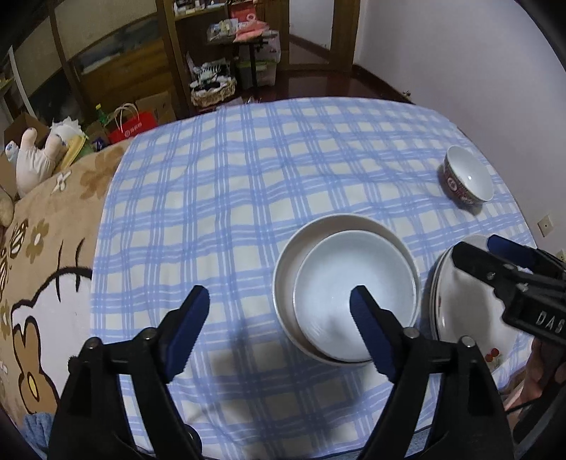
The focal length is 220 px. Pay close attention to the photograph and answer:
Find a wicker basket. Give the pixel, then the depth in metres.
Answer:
[211,96], 1.001 metres

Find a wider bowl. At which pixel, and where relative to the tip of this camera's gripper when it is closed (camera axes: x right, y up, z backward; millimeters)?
[294,248], offset (12, 20, -55)

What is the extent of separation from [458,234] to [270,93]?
1498 mm

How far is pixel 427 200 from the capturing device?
0.26m

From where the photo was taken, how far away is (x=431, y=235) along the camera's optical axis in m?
0.24

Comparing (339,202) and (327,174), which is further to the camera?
(327,174)

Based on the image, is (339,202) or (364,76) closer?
(339,202)

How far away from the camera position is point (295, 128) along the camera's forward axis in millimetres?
355

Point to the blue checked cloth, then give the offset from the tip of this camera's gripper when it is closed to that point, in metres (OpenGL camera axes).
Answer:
(248, 177), offset (-0.045, 0.110, -0.170)

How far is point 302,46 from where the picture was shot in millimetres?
1450

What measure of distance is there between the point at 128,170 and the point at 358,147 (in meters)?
0.42

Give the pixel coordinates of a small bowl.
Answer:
(467,179)

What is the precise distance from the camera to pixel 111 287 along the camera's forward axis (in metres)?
0.22

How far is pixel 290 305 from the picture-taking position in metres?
0.17

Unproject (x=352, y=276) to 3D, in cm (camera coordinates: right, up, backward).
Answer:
(6.8, -4.3, -19.4)

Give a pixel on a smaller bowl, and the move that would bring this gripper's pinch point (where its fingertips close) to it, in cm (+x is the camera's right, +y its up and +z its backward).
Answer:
(336, 283), offset (5.2, -1.4, -6.0)

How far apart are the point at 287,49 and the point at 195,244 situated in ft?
6.42

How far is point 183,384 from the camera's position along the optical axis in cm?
16.9

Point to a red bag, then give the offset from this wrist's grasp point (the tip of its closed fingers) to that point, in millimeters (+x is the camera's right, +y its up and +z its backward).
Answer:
(133, 126), offset (-651, 497, -593)

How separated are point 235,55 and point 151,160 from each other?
1363 millimetres

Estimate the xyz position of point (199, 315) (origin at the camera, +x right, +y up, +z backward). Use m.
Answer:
(-0.037, -0.040, -0.091)

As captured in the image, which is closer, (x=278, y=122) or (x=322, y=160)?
(x=322, y=160)

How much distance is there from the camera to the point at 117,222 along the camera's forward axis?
0.26 m
